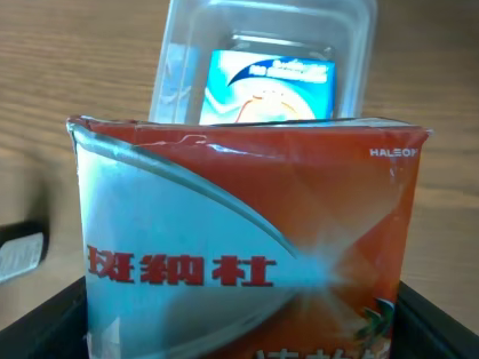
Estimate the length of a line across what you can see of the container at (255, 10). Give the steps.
Physical size ≈ 13.3 cm
Opposite edges: (162, 43), (370, 55)
Apparent size = √((370 - 162)² + (55 - 43)²) = 208 px
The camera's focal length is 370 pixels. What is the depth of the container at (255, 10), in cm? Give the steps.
Depth = focal length × physical size / apparent size = 370 × 13.3 / 208 = 23.7 cm
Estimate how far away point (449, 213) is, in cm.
30.4
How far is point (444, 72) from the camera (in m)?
0.306
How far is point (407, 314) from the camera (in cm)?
7.2
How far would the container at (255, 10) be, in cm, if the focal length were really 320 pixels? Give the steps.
Depth = focal length × physical size / apparent size = 320 × 13.3 / 208 = 20.5 cm
